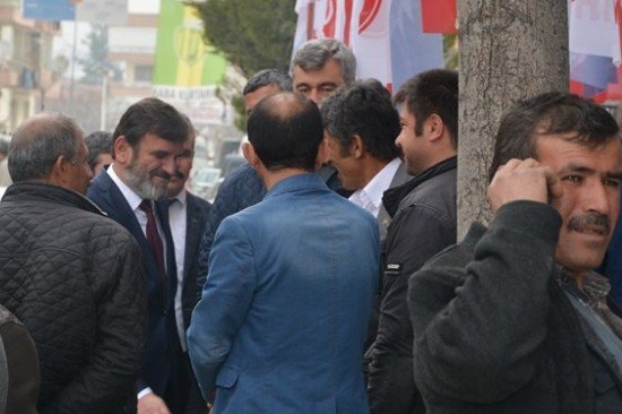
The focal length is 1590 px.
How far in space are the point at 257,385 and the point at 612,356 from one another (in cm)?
207

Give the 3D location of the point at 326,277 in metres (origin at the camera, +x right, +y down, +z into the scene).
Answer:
(0.05, 0.22, 4.96)

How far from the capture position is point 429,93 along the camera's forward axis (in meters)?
5.46

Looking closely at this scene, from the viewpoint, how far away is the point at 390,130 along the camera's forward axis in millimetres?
5935

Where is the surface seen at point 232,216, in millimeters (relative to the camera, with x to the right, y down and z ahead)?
(-248, 30, 5030)

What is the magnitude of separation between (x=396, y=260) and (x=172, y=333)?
5.29ft

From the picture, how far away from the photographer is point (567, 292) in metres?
3.09

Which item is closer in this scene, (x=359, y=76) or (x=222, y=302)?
(x=222, y=302)

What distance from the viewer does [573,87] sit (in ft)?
28.7

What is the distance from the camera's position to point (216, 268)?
496 cm

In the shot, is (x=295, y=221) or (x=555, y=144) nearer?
(x=555, y=144)

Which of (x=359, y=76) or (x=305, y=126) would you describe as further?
(x=359, y=76)

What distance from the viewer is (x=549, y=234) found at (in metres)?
2.93

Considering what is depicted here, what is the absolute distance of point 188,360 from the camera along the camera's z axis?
21.3ft

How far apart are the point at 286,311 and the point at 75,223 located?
2.52 ft

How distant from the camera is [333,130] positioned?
591 cm

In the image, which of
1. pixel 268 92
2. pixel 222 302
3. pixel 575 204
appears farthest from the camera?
pixel 268 92

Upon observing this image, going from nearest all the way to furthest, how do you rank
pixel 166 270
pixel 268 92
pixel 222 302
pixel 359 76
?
pixel 222 302 → pixel 166 270 → pixel 268 92 → pixel 359 76

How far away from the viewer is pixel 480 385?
287 centimetres

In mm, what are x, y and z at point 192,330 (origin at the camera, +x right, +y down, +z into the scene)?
(-371, 388, 4991)

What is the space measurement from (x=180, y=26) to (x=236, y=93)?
22.3 ft

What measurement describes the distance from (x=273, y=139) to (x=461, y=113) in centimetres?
80

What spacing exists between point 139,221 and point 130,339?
1.27m
